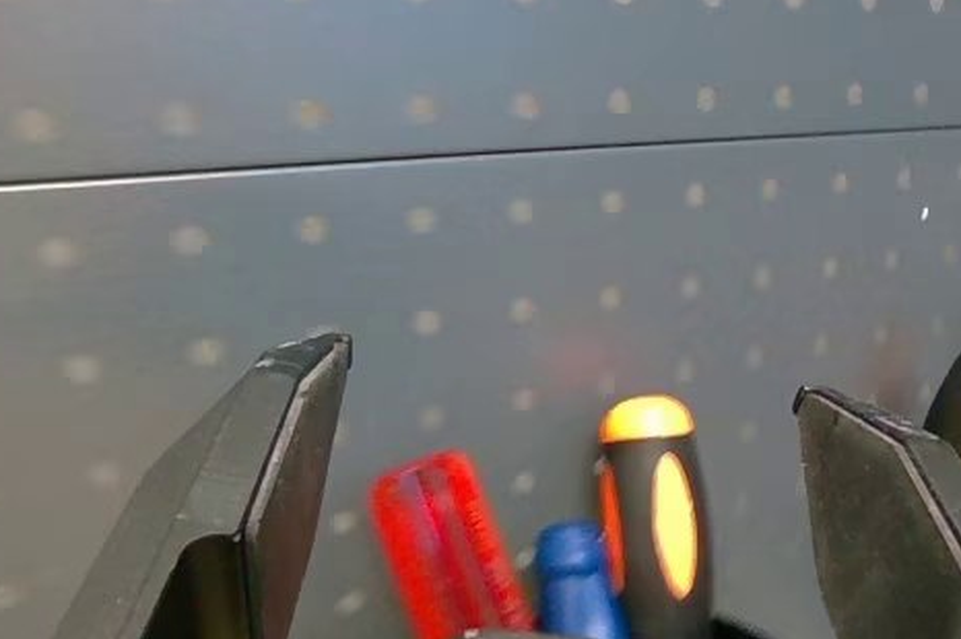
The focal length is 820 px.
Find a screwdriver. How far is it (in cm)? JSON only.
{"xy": [652, 497], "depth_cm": 19.3}
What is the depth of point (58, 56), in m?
0.153
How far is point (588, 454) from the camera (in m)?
0.222
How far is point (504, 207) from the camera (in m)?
0.195
